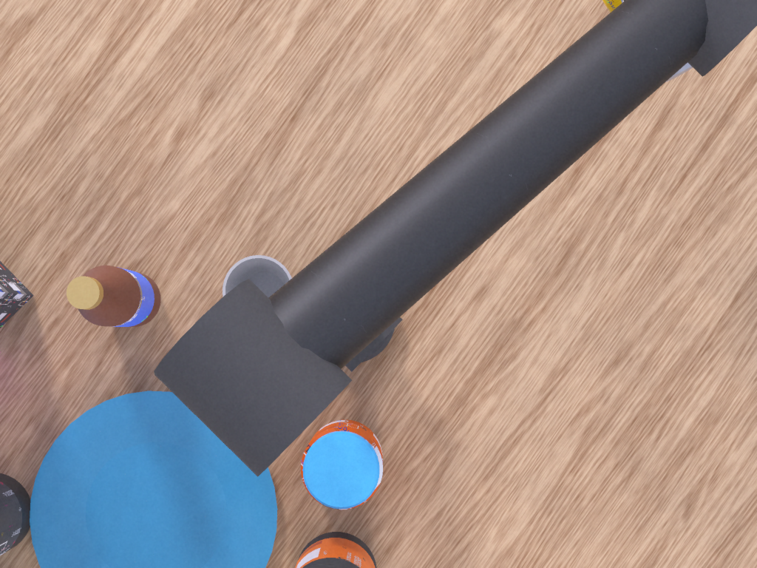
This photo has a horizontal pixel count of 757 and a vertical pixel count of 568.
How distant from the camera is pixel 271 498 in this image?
132.5 cm

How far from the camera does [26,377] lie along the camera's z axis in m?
1.349

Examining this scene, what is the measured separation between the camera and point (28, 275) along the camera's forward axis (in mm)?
1354

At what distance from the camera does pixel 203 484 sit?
134.1 centimetres

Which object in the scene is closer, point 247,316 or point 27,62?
point 247,316

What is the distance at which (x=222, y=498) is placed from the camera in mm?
1340

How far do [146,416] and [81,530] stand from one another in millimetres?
142

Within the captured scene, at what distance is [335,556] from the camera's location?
1194 millimetres

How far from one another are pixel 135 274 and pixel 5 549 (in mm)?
314

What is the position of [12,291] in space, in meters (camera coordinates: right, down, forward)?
(-0.378, 0.008, 1.280)

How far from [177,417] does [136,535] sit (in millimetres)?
135

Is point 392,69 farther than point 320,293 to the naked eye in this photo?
Yes

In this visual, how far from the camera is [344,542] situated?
1280 mm

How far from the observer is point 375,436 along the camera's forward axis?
4.330 feet

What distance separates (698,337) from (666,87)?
0.908 feet

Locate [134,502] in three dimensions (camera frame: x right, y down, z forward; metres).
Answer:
(-0.265, 0.237, 1.340)

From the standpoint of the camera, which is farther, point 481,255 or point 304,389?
point 481,255
